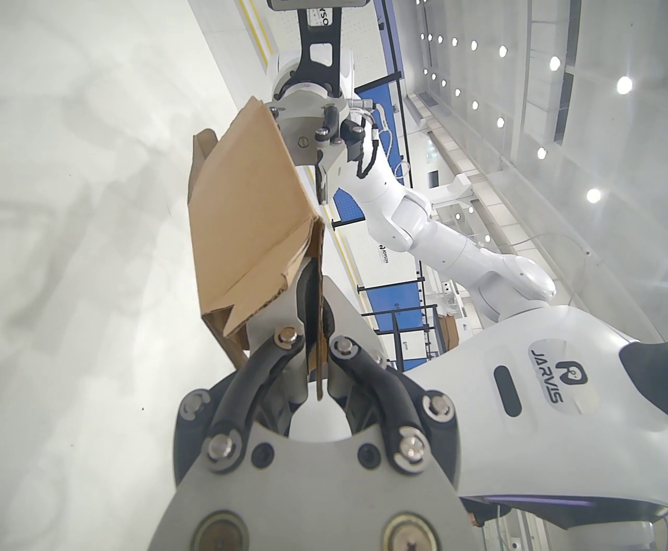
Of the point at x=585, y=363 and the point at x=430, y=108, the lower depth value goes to the point at x=585, y=363.
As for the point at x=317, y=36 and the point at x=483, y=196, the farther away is the point at x=483, y=196.
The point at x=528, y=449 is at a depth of 0.282 m.
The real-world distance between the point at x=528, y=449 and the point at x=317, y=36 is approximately 0.488 m.
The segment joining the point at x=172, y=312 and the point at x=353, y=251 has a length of 3.768 m.
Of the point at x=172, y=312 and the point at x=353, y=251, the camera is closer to the point at x=172, y=312.
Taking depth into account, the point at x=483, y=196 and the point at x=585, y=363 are 6.222 m apart.
